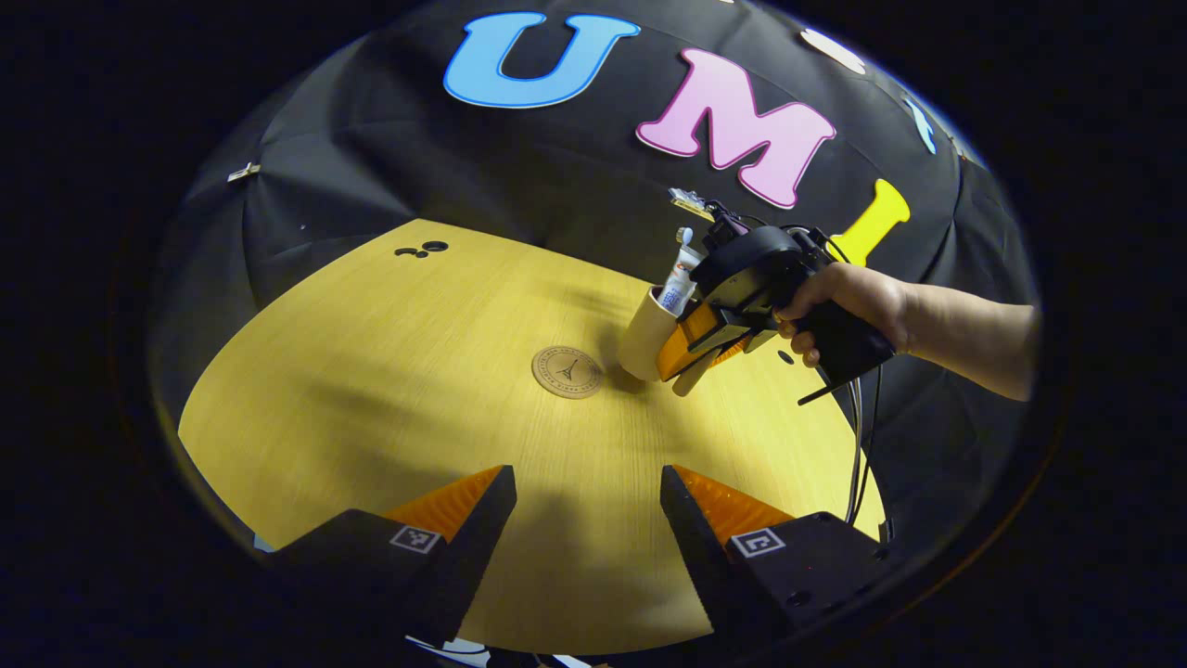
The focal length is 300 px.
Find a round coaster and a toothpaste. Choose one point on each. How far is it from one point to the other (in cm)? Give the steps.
Round coaster: pixel (567, 369), depth ≈ 35.9 cm
Toothpaste: pixel (678, 289), depth ≈ 30.4 cm
Difference in the image plane ≈ 16.0 cm
Depth difference = 35.9 - 30.4 = 5.5 cm
Distance = √(difference in the image plane² + depth difference²) = √(16.0² + 5.5²) = 16.9 cm
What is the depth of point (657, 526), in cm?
22.1
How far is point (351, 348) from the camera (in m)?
0.257
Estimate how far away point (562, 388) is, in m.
0.332
